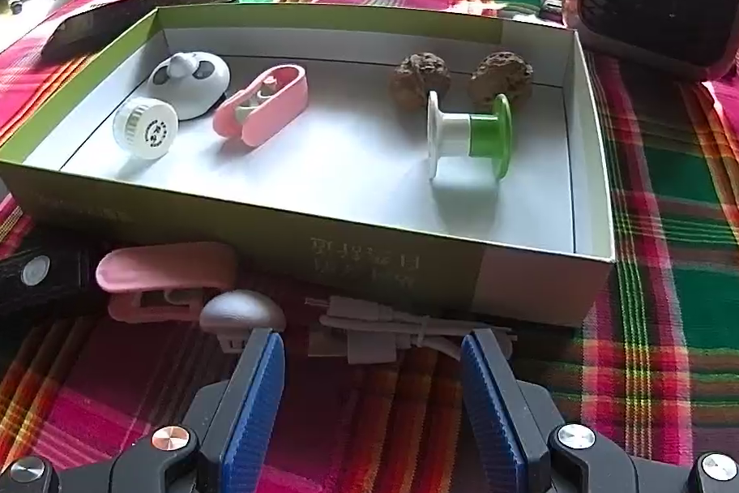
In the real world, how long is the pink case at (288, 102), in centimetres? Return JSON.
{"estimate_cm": 4.7}
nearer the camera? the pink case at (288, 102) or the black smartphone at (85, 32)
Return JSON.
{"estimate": "pink case"}
